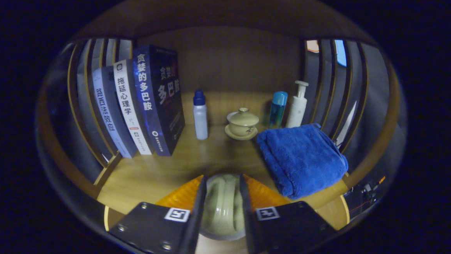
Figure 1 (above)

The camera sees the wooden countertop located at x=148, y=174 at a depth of 0.196 metres.
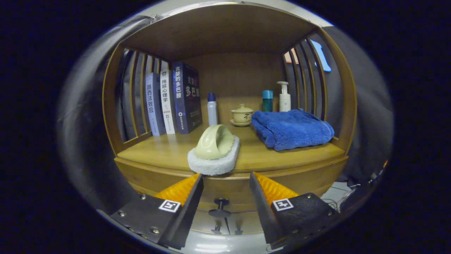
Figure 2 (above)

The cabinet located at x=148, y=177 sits 0.160 metres from the camera.
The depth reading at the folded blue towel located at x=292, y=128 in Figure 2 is 0.188 metres.
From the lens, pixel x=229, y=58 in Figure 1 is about 0.307 metres away.
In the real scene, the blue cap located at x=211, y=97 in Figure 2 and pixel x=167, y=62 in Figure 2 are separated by 0.332 metres, point to point.
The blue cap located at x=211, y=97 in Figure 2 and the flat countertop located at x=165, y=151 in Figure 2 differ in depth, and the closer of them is the flat countertop.
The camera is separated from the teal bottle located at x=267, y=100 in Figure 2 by 0.387 metres.
